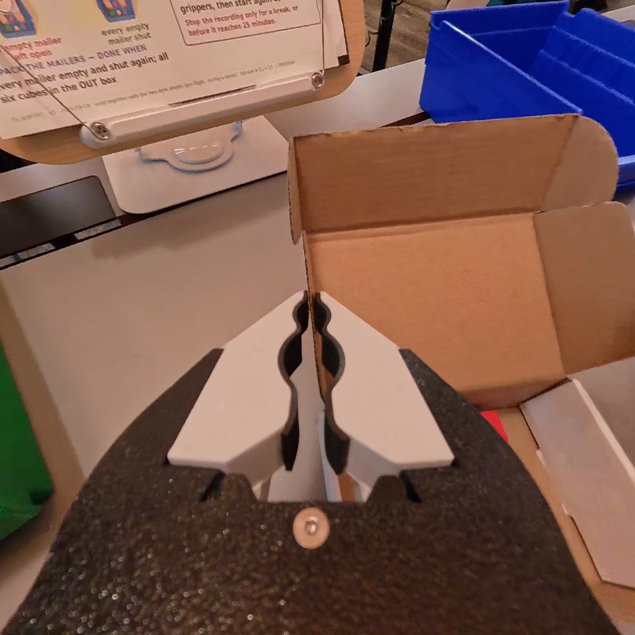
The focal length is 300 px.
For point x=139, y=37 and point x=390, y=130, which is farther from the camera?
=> Point x=139, y=37
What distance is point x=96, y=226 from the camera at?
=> 32.3 centimeters
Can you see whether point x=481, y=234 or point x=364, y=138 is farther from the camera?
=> Point x=481, y=234
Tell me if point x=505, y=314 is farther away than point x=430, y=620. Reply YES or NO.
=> YES
